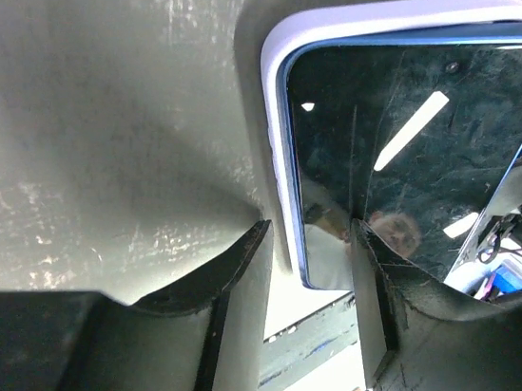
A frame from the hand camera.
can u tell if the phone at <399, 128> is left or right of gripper right
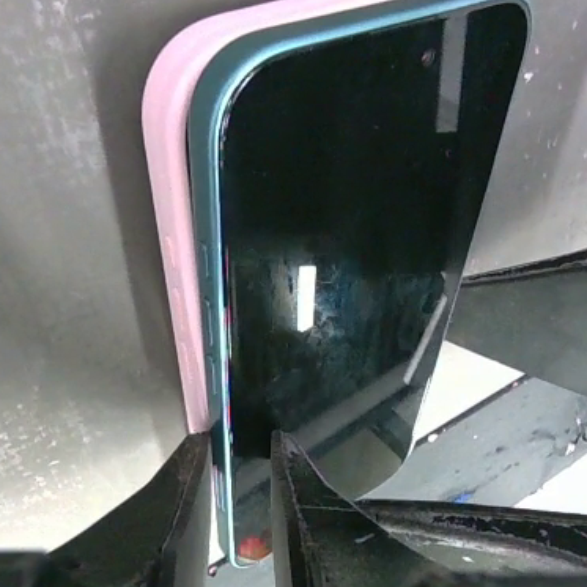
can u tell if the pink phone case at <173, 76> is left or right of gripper left
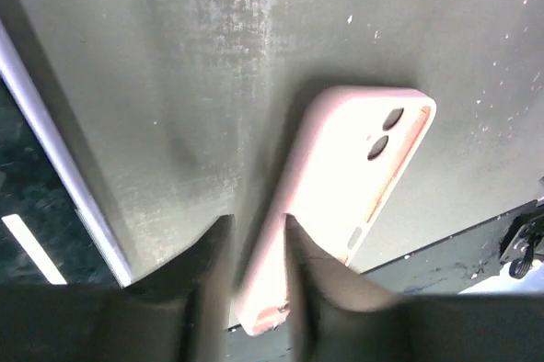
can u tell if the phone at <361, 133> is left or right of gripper right
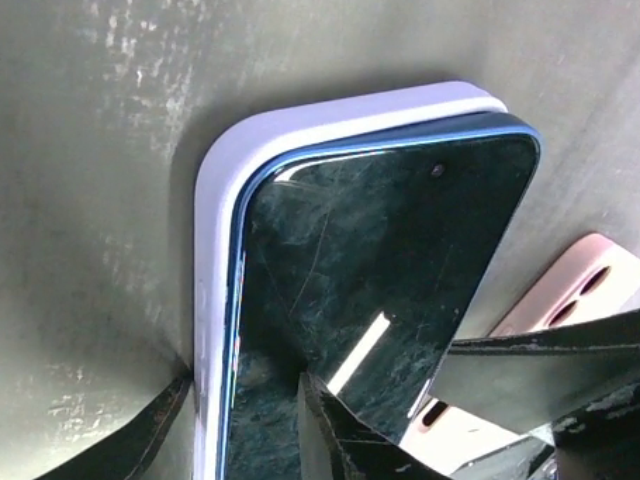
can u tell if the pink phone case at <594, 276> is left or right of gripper right
